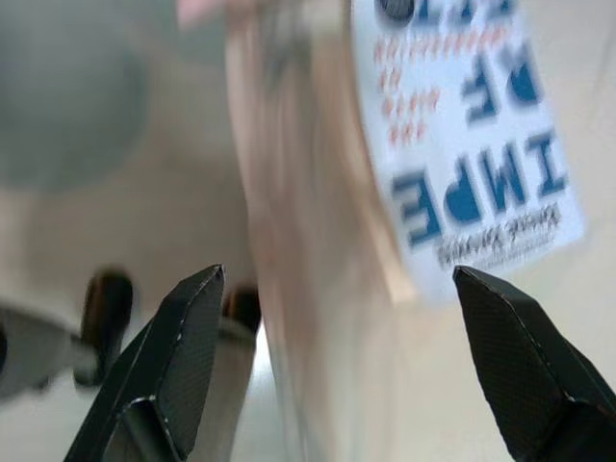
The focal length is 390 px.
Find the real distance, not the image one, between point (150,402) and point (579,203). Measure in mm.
209 mm.
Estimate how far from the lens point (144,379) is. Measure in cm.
6.7 cm.
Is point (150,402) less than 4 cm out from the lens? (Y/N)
N.
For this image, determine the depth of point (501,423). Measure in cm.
8.6 cm.
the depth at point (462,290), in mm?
110 mm.
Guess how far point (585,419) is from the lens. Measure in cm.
6.5 cm.
